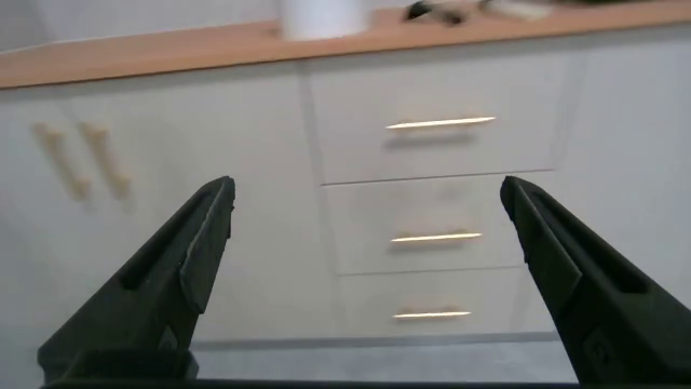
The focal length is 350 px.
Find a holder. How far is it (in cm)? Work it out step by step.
Pixel: (322, 16)
Opposite edges: (281, 20), (368, 20)
Span in the image = 368 - 281 = 87 px
Real span ~ 13.4 cm
Depth = focal length * real span / span in the image = 350 * 13.4 / 87 = 53.9 cm
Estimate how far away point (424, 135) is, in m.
0.584
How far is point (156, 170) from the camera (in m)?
0.643
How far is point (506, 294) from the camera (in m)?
0.792
